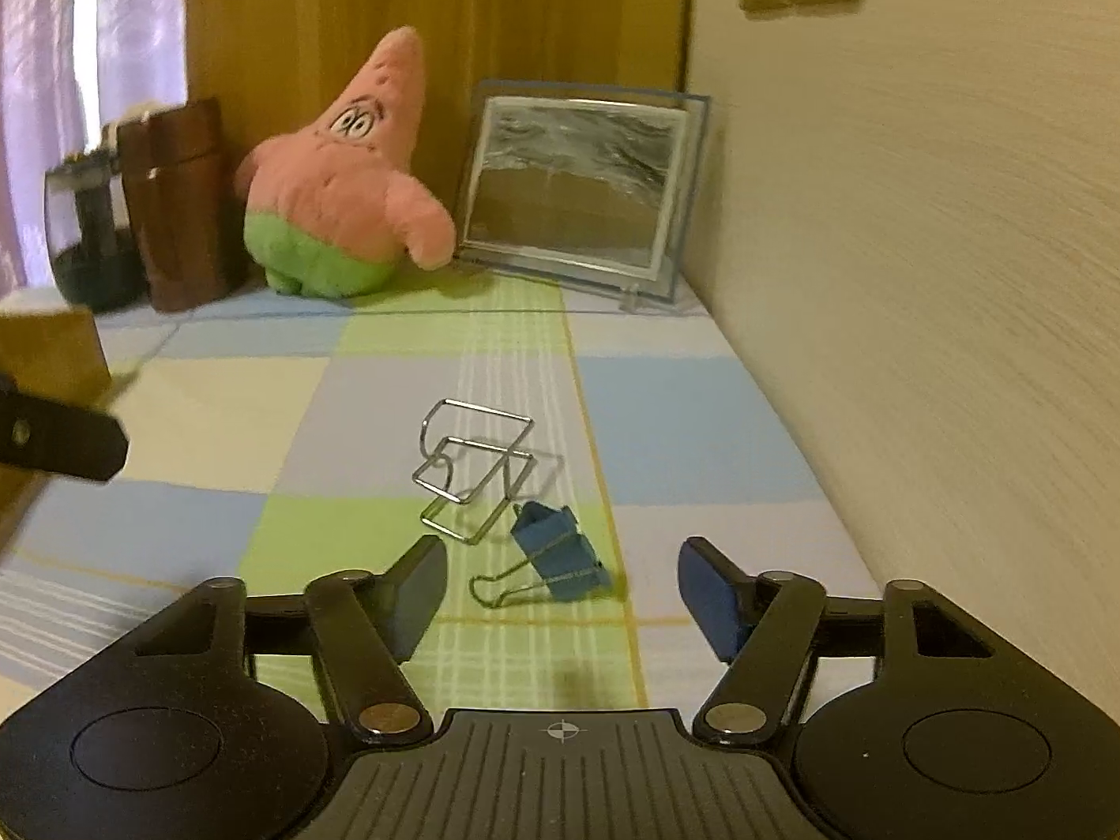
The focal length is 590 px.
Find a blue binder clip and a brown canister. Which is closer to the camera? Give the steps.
Blue binder clip: pixel (561, 553), depth ≈ 22.1 cm
Brown canister: pixel (174, 175), depth ≈ 41.4 cm
Compare the depths: 22.1 < 41.4
Closer to the camera: blue binder clip
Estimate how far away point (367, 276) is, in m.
0.461
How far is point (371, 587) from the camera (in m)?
0.095
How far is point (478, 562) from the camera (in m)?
0.251
